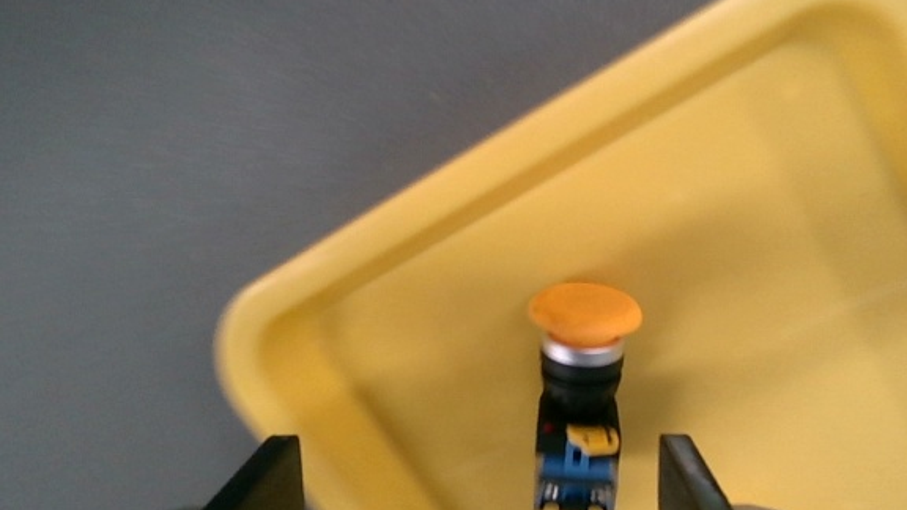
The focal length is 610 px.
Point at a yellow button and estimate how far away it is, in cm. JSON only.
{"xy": [586, 317], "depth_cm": 20.5}
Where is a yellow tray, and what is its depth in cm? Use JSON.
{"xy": [781, 172], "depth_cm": 21.2}
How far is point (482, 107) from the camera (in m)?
0.219
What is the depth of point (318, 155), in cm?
23.1
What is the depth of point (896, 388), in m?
0.229
